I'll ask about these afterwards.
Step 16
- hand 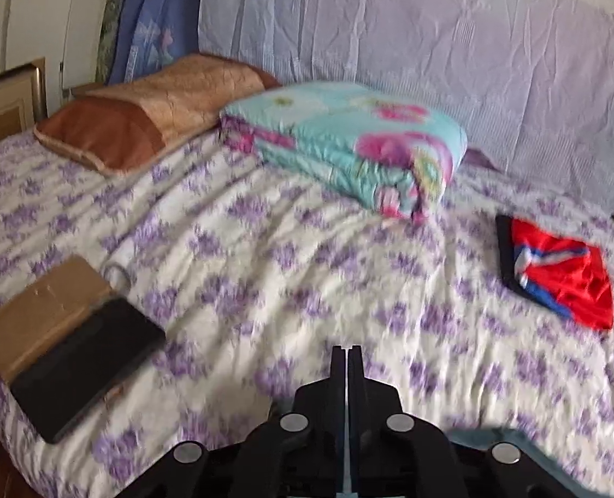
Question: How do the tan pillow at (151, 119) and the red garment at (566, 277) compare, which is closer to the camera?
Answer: The red garment.

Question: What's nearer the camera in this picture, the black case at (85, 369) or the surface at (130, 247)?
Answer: The black case at (85, 369).

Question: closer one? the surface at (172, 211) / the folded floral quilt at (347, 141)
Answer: The surface at (172, 211).

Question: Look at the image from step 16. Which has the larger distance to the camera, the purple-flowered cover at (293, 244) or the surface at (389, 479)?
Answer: The purple-flowered cover at (293, 244).

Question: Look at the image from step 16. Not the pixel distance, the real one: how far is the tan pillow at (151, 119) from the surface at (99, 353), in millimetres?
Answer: 449 mm.

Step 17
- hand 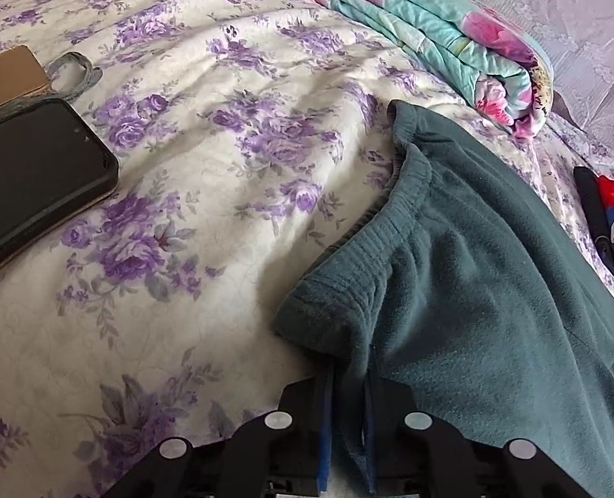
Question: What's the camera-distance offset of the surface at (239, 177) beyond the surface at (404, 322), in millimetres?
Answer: 24 mm.

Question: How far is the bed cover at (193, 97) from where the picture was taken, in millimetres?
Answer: 166 mm.

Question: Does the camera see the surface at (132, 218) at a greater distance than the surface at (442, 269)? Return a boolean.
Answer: False

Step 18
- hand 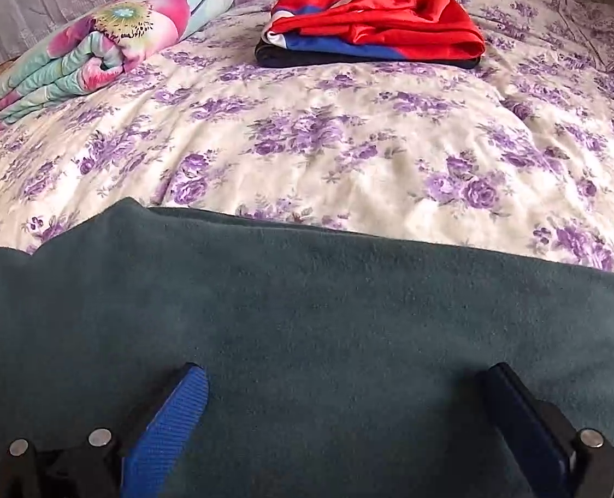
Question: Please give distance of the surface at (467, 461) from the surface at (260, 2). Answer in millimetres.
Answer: 785 mm.

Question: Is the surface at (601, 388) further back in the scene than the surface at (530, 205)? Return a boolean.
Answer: False

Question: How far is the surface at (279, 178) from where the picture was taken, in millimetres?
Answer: 185 mm.

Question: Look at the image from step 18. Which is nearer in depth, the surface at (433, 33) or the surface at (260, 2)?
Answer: The surface at (433, 33).

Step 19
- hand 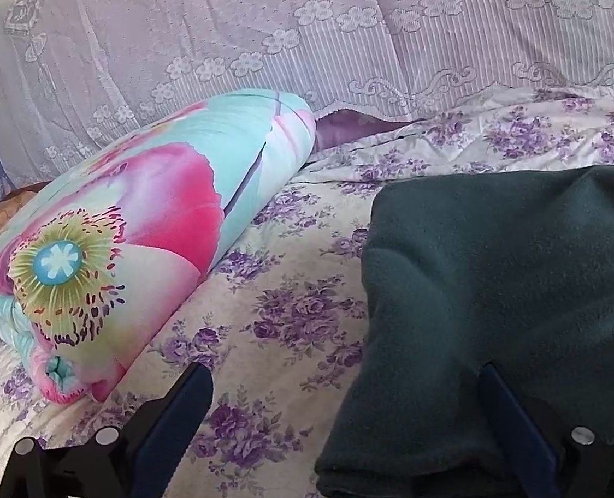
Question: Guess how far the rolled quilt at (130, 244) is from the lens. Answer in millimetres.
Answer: 201 mm.

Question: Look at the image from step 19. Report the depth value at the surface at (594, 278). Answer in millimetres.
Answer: 95 mm.

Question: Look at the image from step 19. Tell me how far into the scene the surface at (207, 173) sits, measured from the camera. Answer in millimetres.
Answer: 275 mm.

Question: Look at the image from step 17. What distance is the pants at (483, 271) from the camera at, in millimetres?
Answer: 142 mm.

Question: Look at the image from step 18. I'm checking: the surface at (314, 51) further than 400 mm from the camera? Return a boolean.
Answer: False

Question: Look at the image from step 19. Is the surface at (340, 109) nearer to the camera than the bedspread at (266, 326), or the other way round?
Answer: The bedspread at (266, 326).

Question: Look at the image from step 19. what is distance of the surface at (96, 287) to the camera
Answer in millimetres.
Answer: 176 mm.

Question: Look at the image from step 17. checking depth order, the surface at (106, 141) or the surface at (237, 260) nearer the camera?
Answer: The surface at (237, 260).

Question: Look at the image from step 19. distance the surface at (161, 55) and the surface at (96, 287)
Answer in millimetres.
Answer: 458 mm.

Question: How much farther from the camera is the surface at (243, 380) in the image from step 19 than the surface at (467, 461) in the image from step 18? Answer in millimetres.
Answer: 113 mm.

